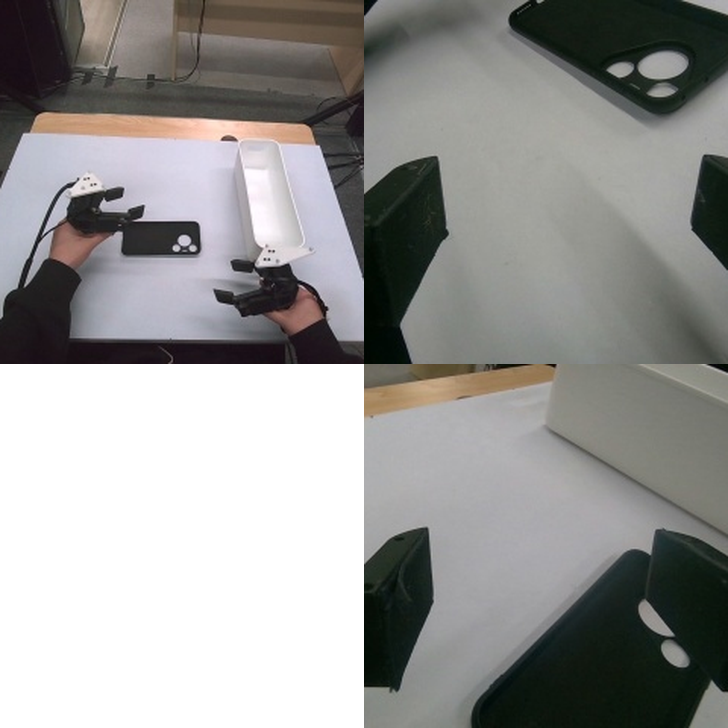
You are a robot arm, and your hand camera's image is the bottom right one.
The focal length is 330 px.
the case at pixel <587, 675> depth (from camera): 17 cm.
real distance the case at pixel <587, 675> to the surface at <502, 622>: 5 cm.
estimated 3D distance, the surface at <628, 596> to the surface at <420, 663>: 13 cm.
which nearer the surface at <502, 622> vs the surface at <369, 708>: The surface at <369, 708>.
the surface at <369, 708> distance from the surface at <607, 490>: 25 cm.
